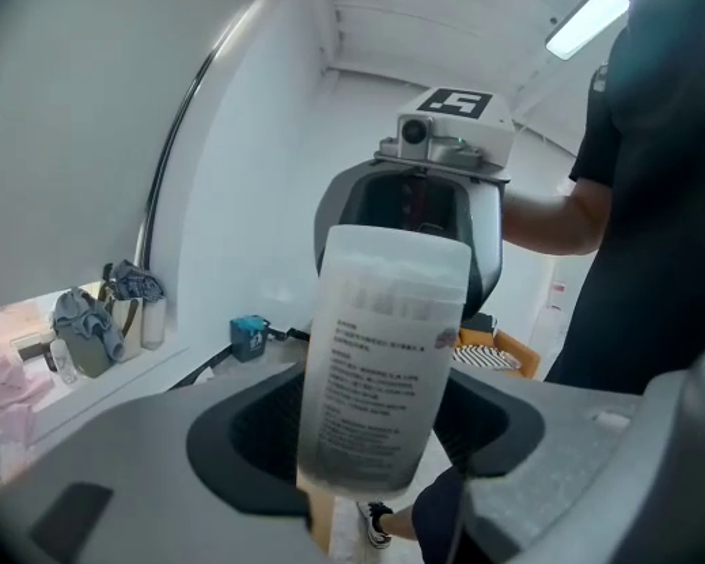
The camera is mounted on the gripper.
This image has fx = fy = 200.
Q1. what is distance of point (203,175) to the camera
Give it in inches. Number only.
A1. 32.0

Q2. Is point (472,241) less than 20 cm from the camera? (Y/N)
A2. Y

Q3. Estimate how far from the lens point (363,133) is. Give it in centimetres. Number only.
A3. 160.2

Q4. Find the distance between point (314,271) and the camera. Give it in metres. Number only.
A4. 1.888

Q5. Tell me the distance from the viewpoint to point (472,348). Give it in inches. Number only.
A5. 60.0

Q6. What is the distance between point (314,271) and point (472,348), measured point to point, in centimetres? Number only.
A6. 153.6

